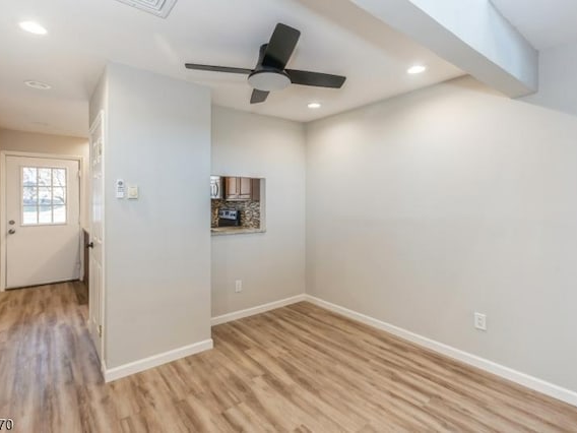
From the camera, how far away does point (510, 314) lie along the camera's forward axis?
249cm

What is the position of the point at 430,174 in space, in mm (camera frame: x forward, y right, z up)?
(2982, 1301, 387)

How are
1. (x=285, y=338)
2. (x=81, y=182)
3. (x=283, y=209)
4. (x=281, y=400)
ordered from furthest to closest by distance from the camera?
(x=81, y=182) → (x=283, y=209) → (x=285, y=338) → (x=281, y=400)

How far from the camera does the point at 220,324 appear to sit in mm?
3562

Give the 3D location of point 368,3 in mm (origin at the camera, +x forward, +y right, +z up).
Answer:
(1291, 318, 848)

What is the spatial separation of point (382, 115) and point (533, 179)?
4.96 feet

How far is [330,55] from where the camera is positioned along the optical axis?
232 cm

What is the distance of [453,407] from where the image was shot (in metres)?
2.17

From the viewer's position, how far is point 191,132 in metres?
2.81

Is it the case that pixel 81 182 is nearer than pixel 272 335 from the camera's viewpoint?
No

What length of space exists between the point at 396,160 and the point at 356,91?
78cm

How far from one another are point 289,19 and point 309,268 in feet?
10.1

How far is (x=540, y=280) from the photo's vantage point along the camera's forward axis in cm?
234

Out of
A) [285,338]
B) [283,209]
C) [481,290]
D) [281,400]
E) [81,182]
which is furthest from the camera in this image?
[81,182]

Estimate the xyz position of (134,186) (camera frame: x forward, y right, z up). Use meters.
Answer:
(2.52, -1.21, 0.24)

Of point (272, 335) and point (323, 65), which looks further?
point (272, 335)

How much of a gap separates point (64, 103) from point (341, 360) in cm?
380

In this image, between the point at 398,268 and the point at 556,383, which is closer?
the point at 556,383

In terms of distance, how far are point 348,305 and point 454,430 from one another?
1884 millimetres

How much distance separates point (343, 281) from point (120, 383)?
246 centimetres

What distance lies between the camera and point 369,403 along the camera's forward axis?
221cm

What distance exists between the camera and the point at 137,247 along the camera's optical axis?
8.38 ft

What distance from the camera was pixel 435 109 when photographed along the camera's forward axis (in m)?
2.93
